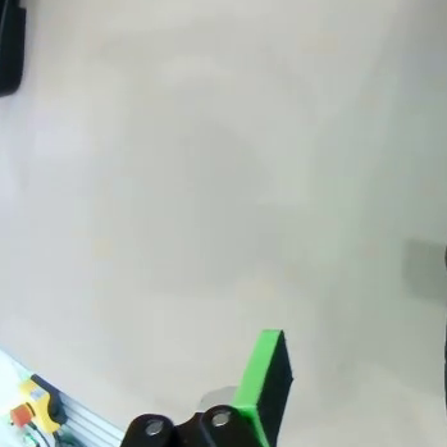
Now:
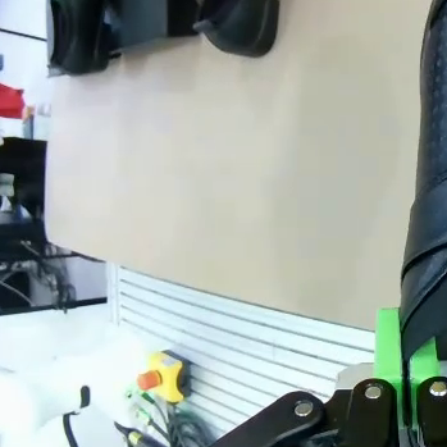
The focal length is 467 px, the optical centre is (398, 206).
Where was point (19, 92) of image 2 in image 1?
out of view
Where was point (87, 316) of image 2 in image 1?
out of view
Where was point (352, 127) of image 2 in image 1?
[108, 219]
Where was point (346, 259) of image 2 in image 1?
[138, 384]
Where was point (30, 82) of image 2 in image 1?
out of view
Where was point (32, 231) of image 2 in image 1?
out of view
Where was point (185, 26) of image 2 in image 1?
out of view
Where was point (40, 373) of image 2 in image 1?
out of view
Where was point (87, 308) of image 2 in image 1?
out of view
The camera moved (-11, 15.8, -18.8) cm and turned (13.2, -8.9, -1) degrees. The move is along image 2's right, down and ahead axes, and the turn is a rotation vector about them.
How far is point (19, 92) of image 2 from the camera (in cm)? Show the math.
In image 1: out of view, so can't triangulate
Depth ≈ 145.9 cm
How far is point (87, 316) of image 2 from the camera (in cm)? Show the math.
In image 1: out of view, so can't triangulate
Depth ≈ 105.4 cm
